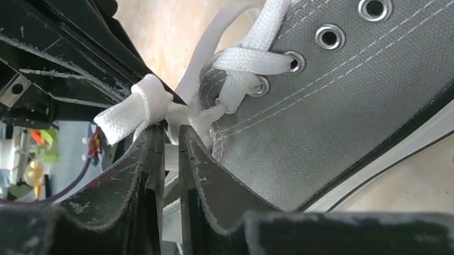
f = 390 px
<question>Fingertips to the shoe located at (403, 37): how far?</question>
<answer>I estimate 85 mm.</answer>
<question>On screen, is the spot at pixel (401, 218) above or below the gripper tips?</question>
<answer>In the frame, the spot at pixel (401, 218) is below the gripper tips.</answer>
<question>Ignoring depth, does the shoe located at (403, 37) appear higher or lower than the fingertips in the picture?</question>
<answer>The shoe located at (403, 37) is higher in the picture.</answer>
